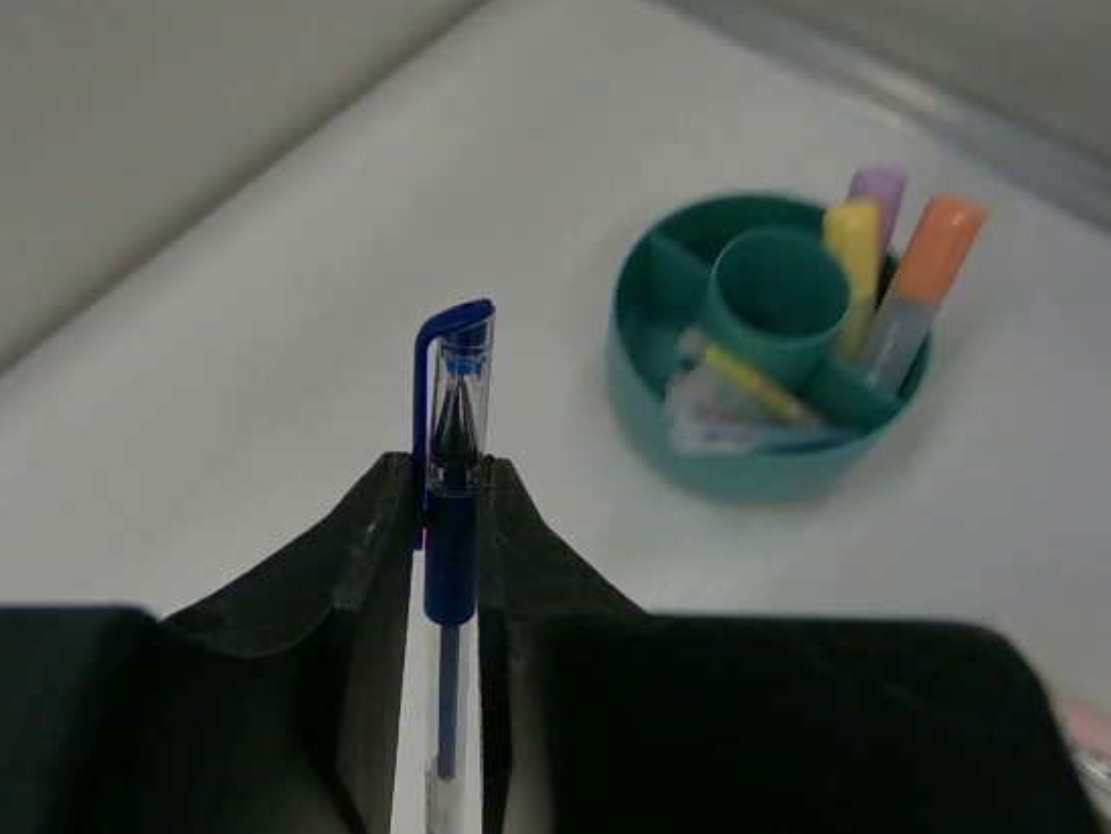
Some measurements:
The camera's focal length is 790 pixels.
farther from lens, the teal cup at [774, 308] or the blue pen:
teal cup
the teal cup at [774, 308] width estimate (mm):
68
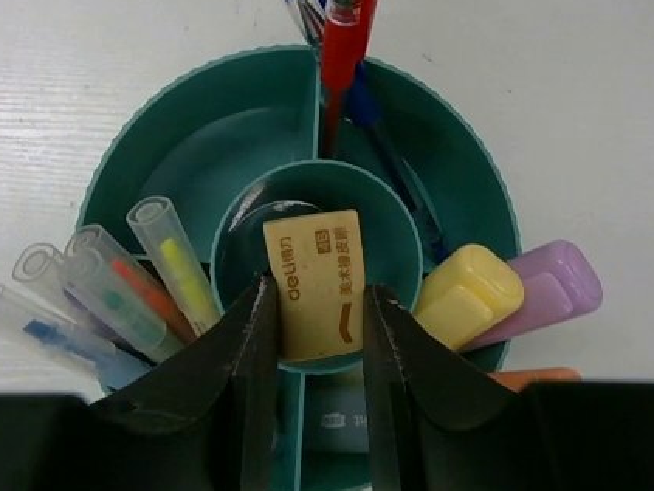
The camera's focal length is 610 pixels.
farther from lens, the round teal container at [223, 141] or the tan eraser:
round teal container
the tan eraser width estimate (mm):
19
